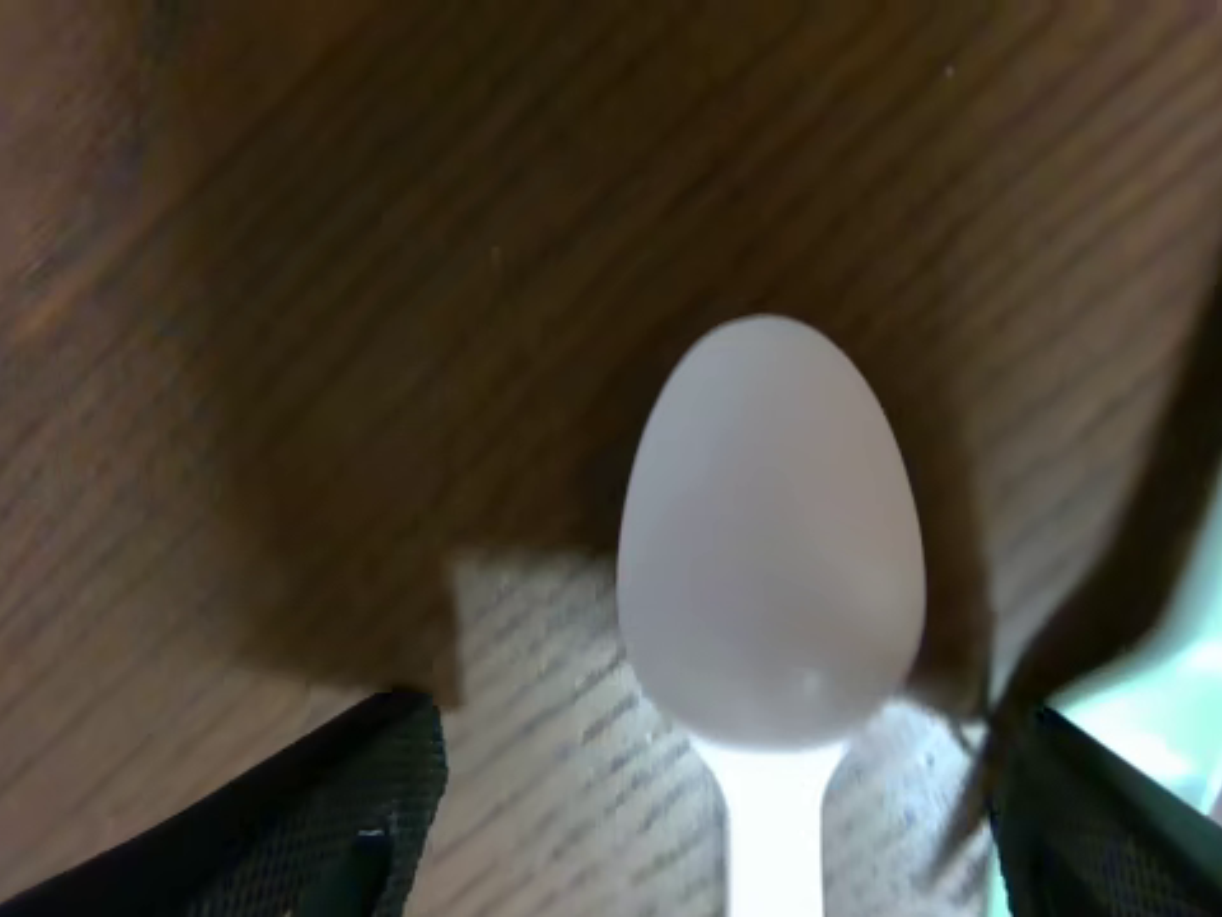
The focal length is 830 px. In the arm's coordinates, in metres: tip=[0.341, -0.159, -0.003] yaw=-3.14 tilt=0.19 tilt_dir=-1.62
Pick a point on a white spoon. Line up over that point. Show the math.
White spoon: pixel (772, 536)
Going straight down, the gripper lands at: (708, 744)
Gap right in the picture ~ 0.006 m
Gap up in the picture ~ 0.026 m
Picture right, in the arm's axes = (cos(yaw), sin(yaw)) = (cos(-3.14), sin(-3.14)) = (-1.000, -0.002)
Picture up, in the arm's axes = (-sin(yaw), cos(yaw)) = (0.002, -1.000)
Move = gap right * picture right + gap up * picture up = 0.006 * (-1.000, -0.002) + 0.026 * (0.002, -1.000) = (-0.006, -0.026) m
Goal = tip + move = (0.341, -0.159) + (-0.006, -0.026) = (0.335, -0.185) m
Length of the move = sqrt((-0.006)**2 + (-0.026)**2) = 0.027 m
Lined up before the move (within 0.02 m)? 0.027 >= 0.02, so no
